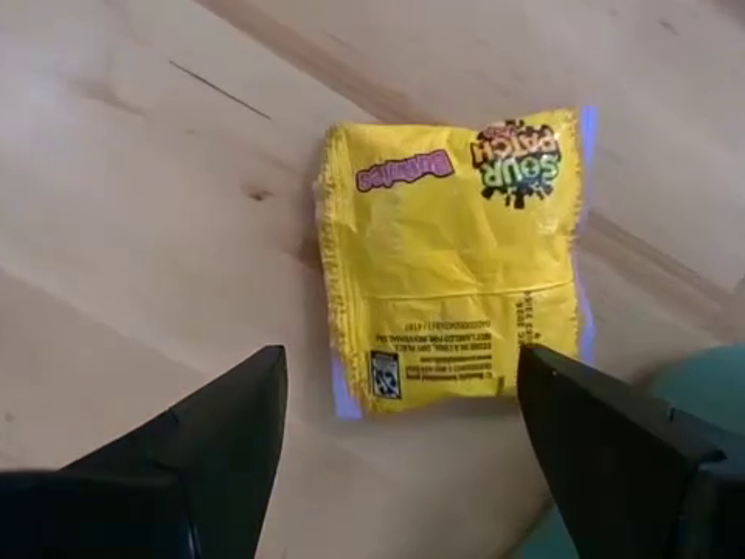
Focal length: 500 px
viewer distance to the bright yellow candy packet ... 5 inches
